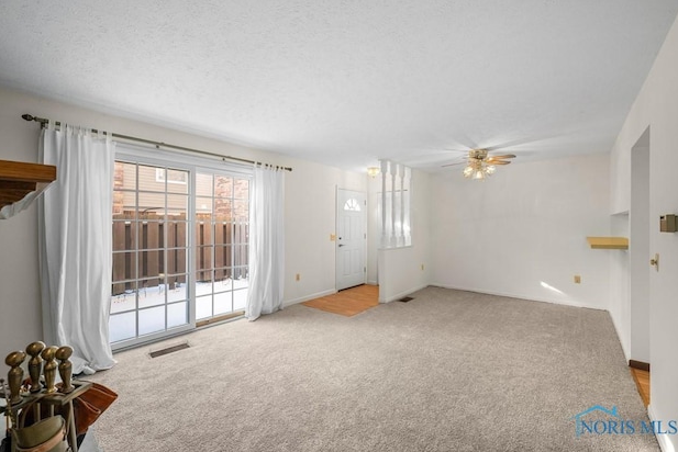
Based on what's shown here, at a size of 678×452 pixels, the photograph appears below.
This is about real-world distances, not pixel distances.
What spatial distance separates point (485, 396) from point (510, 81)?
242 centimetres

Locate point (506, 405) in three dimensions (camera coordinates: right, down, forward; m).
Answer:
(1.21, 1.30, 2.23)

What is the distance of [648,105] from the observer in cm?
218

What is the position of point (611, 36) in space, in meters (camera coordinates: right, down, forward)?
(1.60, -1.11, 1.78)

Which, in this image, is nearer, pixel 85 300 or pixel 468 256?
pixel 85 300

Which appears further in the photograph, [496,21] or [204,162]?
[204,162]

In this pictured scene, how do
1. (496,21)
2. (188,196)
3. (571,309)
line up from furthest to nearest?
(571,309) → (188,196) → (496,21)

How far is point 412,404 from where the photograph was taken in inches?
89.0

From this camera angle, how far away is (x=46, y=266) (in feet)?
8.59

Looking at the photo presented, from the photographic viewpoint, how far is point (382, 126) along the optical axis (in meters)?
3.41

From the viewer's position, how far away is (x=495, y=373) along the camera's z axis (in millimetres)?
2700

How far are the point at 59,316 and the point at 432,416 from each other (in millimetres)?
3091

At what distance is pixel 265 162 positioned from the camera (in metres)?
4.44

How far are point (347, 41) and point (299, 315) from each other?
3.53m

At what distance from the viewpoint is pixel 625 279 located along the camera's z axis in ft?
10.9

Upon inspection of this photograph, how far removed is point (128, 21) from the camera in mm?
1671

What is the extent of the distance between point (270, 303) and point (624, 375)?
3.89 meters

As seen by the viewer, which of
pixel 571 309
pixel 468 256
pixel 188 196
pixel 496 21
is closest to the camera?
pixel 496 21

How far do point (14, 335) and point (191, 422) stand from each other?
177 cm

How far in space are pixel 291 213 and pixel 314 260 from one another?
970mm

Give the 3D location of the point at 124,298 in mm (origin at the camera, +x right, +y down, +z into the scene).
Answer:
(-2288, 778, 3298)

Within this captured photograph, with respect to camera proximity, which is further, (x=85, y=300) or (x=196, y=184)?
(x=196, y=184)

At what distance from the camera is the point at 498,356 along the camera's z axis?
10.00ft
